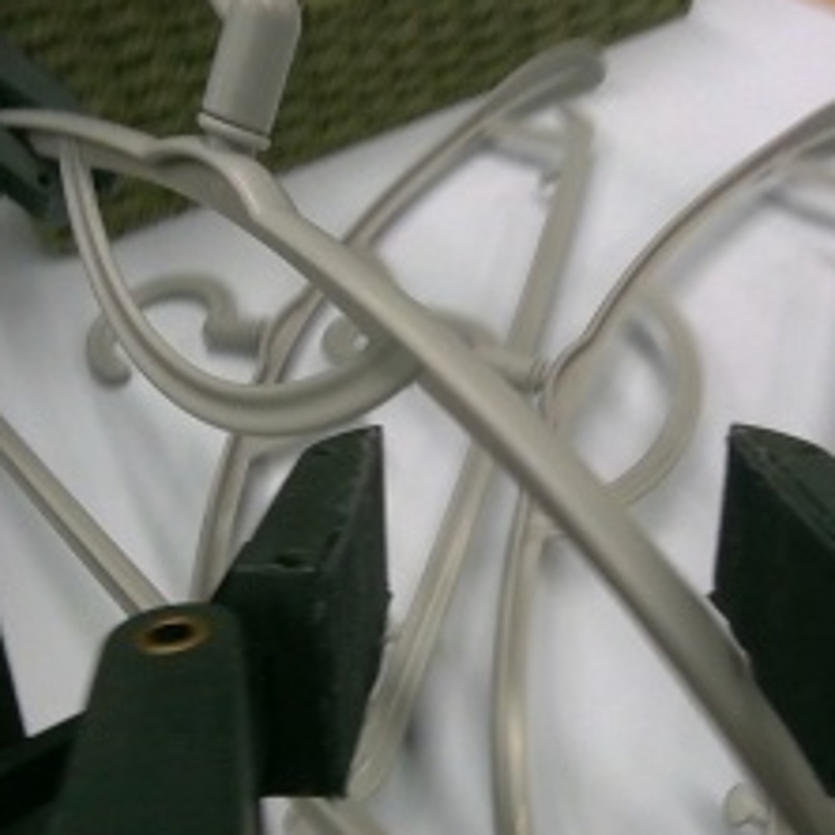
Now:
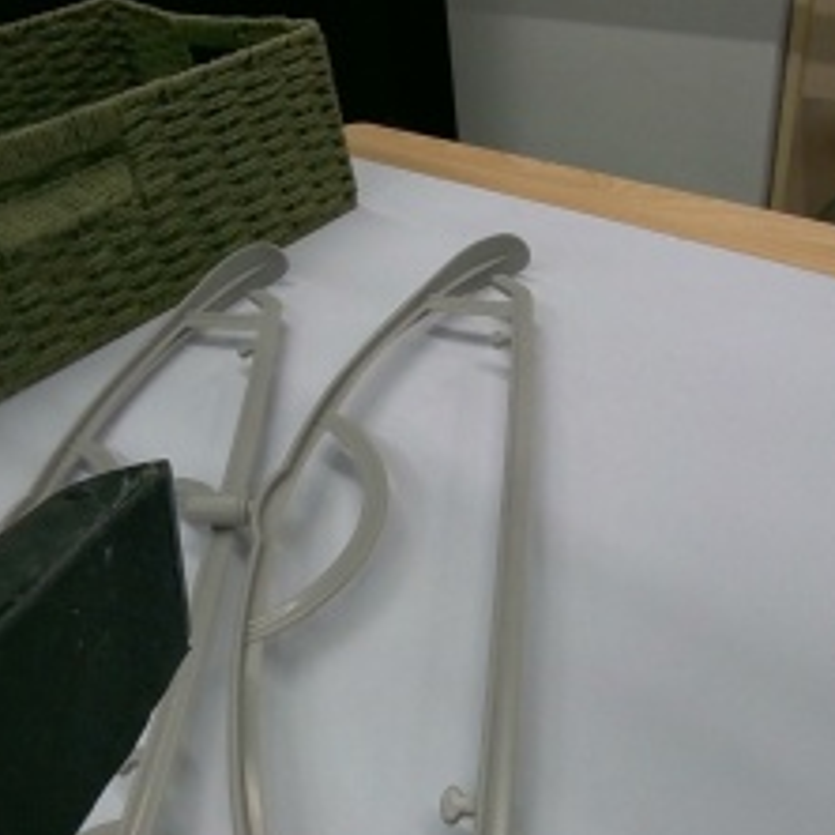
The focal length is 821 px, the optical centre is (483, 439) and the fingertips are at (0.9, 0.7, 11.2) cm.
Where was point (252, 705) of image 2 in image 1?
[523, 613]
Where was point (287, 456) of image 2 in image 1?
[591, 324]
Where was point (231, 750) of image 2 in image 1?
[497, 656]
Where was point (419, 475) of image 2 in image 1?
[733, 376]
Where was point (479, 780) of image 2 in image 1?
[769, 801]
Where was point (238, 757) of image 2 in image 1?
[504, 673]
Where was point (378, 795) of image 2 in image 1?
[647, 759]
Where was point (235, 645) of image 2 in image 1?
[514, 530]
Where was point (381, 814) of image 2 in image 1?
[643, 776]
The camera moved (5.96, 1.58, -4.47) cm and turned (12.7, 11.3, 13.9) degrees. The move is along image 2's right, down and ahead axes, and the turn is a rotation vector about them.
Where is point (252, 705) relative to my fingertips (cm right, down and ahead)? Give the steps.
In image 1: (523, 613)
Lens distortion: small
With the camera's turn undone = (523, 613) rotated by (-12.7, -11.3, -13.9) degrees = (426, 820)
Parallax in x = 426 − 252 = 174 px
Pixels from centre = 426 − 483 = -57 px
Depth = (focal length × move right − pixels from centre × move ahead) ÷ parallax = (821 × 5.96 − (-57) × (-4.47)) ÷ 174 = (4893.16 − 254.79) ÷ 174 = 4638.37 ÷ 174 = 26.7 cm
Right of the camera = (x − centre x) × depth ÷ focal length = (252 − 483) × 26.7 ÷ 821 = -7.5 cm
Down from the camera = (y − centre y) × depth ÷ focal length = (705 − 439) × 26.7 ÷ 821 = 8.7 cm
From the fingertips = (right, down, depth) − fingertips = (-7.5, 8.7, 26.7) − (0.9, 0.7, 11.2) = (-8.4, 8.0, 15.5) cm
Would the fingertips close on that exact spot? no
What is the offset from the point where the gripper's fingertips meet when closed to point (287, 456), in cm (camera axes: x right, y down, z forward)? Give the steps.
In image 1: (591, 324)
Lens distortion: small
With the camera's turn undone = (591, 324) rotated by (-12.7, -11.3, -13.9) degrees = (421, 503)
Parallax in x = 421 − 287 = 134 px
Pixels from centre = 421 − 483 = -62 px
Depth = (focal length × move right − pixels from centre × move ahead) ÷ parallax = (821 × 5.96 − (-62) × (-4.47)) ÷ 134 = (4893.16 − 277.14) ÷ 134 = 4616.02 ÷ 134 = 34.4 cm
Right of the camera = (x − centre x) × depth ÷ focal length = (287 − 483) × 34.4 ÷ 821 = -8.2 cm
Down from the camera = (y − centre y) × depth ÷ focal length = (456 − 439) × 34.4 ÷ 821 = 0.7 cm
From the fingertips = (right, down, depth) − fingertips = (-8.2, 0.7, 34.4) − (0.9, 0.7, 11.2) = (-9.1, 0.0, 23.2) cm
Would the fingertips close on that exact spot? no
